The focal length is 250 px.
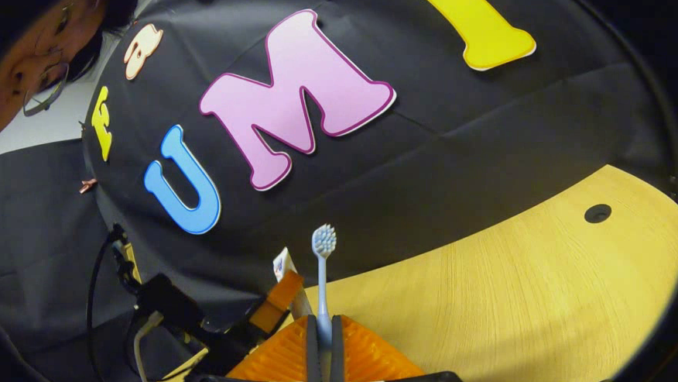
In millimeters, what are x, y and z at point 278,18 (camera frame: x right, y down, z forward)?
(-117, -419, 392)

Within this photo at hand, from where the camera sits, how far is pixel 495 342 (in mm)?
187

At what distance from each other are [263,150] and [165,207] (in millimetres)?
480

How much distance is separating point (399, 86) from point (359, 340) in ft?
1.351

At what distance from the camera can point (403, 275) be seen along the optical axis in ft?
1.560

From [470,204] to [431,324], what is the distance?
0.846ft

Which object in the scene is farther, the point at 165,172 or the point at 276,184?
the point at 165,172

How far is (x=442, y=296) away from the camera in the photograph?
1.115ft

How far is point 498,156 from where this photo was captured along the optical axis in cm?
37.3

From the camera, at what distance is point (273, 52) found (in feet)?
1.382

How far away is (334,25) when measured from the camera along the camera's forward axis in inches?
14.64

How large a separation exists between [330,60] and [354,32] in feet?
0.261

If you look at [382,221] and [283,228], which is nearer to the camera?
[382,221]

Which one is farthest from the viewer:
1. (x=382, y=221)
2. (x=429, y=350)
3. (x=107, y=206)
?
(x=107, y=206)

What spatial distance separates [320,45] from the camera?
39.3cm

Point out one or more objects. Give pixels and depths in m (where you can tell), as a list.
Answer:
- toothbrush (322, 267)
- light wooden desktop (522, 290): 0.235 m

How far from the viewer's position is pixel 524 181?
1.221 feet

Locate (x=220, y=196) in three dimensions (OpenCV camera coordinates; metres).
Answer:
(-0.304, 0.013, 0.588)
